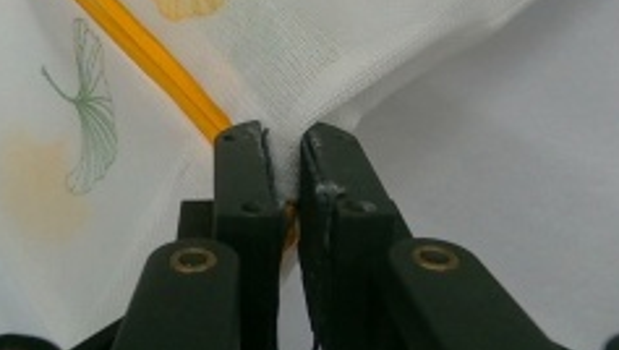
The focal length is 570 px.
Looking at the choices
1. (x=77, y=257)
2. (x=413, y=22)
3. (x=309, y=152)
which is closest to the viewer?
(x=309, y=152)

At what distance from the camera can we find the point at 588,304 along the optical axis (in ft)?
0.50

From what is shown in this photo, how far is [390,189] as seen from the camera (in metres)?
0.17

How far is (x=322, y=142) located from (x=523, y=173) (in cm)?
8.6

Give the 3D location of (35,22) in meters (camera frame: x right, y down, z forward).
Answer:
(-0.105, -0.058, 0.204)

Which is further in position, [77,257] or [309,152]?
[77,257]

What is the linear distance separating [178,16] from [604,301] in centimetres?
14.1

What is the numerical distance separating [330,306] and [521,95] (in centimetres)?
11.5

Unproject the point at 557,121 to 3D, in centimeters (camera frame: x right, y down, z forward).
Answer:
(6.9, -1.5, 16.8)

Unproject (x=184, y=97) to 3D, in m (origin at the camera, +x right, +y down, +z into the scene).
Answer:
(-0.037, -0.022, 0.162)

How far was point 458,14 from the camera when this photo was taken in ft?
0.50

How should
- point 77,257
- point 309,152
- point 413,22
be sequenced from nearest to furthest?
point 309,152
point 413,22
point 77,257

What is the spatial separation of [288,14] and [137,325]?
11.9 cm

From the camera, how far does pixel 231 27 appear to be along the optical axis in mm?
163

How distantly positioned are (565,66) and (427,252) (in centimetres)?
12.1

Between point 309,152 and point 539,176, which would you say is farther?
point 539,176

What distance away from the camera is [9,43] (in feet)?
0.68

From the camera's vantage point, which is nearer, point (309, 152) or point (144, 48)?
point (309, 152)

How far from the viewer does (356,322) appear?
8.2 cm

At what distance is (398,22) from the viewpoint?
0.15 meters

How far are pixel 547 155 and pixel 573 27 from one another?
4.1 cm

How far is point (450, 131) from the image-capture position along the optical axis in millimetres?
172

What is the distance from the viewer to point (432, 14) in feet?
0.49
